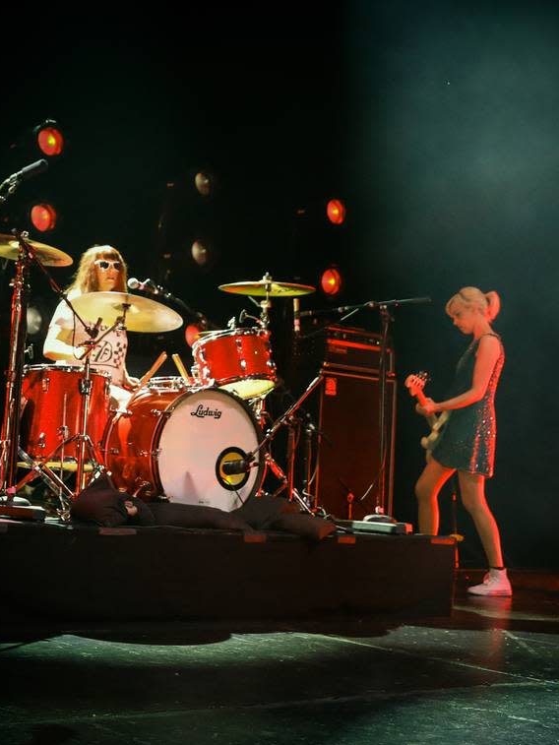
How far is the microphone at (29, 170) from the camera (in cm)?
469.5
